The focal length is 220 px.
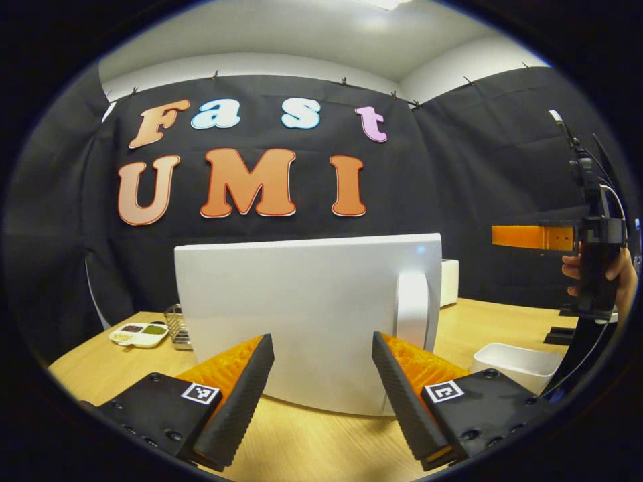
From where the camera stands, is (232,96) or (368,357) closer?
(368,357)

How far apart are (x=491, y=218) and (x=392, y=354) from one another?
38.63 inches

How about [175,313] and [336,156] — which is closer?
[175,313]

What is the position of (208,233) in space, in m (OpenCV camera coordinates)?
(-0.399, -0.032, 0.684)

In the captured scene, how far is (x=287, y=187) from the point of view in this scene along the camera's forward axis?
76.9 cm

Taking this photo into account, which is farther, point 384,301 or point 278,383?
point 278,383

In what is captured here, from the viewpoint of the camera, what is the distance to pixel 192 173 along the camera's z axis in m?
0.65

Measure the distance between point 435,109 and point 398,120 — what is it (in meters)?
0.28

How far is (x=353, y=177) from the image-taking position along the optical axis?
0.87 metres

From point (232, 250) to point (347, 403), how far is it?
0.23 meters

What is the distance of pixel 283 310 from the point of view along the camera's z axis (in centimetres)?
19.1

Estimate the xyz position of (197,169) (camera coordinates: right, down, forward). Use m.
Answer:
(-0.458, -0.302, 0.657)

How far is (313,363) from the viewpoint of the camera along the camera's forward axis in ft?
0.60

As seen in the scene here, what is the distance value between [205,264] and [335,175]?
0.73 meters

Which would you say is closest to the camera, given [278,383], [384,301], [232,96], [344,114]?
[384,301]

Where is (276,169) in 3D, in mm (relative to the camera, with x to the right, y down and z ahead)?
(-169, -306, 755)

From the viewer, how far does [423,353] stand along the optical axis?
0.10 meters

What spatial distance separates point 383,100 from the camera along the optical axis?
3.290 ft

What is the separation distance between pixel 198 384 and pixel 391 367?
101 millimetres

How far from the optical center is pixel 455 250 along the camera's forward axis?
34.67 inches

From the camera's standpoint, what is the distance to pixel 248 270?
20.2 centimetres

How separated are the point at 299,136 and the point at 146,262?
0.84 m

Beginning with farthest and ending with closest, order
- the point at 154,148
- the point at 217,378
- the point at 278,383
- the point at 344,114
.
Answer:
1. the point at 344,114
2. the point at 154,148
3. the point at 278,383
4. the point at 217,378
